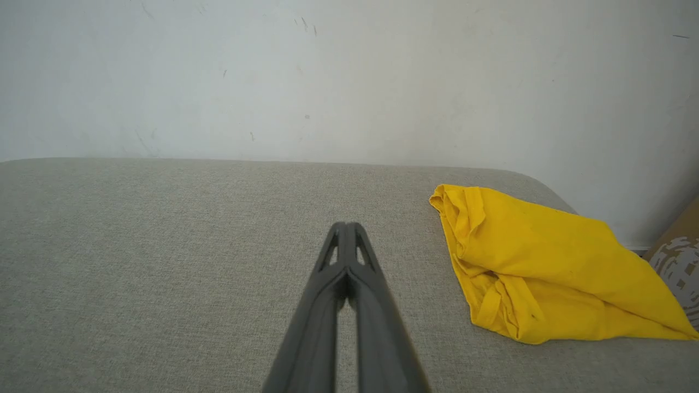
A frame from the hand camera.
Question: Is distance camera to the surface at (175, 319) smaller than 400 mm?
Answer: Yep

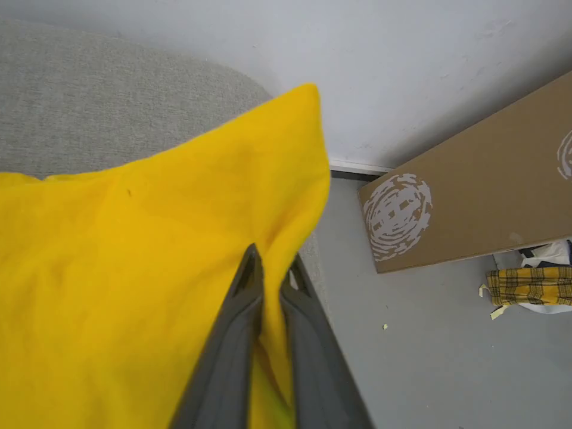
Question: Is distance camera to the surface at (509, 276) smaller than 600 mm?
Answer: Nope

